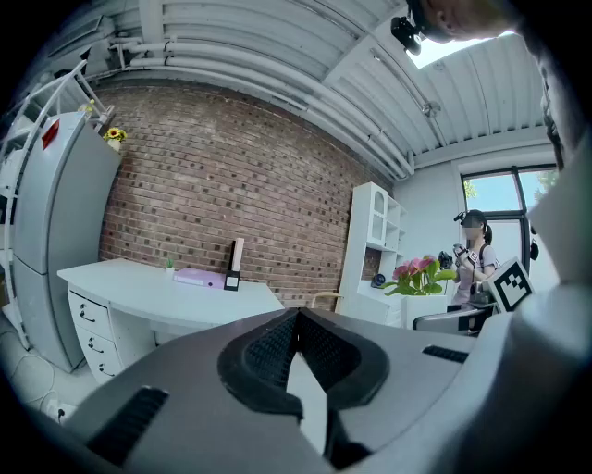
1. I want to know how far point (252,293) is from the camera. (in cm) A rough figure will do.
82 cm, roughly.
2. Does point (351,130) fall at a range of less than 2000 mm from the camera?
yes
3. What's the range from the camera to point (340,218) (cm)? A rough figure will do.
The depth is 156 cm.
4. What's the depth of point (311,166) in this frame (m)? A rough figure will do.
Close to 1.39 m.
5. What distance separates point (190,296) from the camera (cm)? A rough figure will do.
Maybe 56 cm.
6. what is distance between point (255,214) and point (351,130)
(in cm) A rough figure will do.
My estimate is 149 cm.
